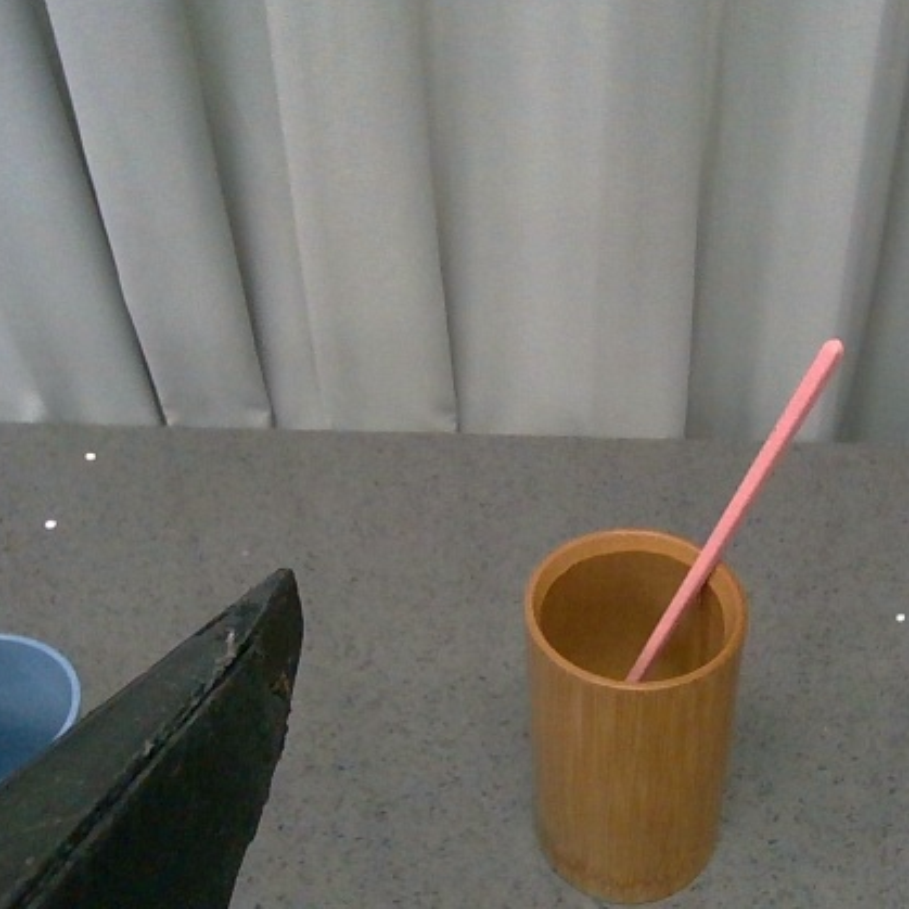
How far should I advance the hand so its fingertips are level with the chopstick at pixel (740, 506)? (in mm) 183 mm
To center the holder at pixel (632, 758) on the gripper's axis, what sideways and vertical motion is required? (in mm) right: 14 mm; down: 188 mm
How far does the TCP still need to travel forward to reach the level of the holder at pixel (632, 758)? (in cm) 12.1 cm
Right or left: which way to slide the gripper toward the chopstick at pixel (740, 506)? right
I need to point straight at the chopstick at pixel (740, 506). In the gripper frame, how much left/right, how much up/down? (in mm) right: 56 mm; down: 126 mm
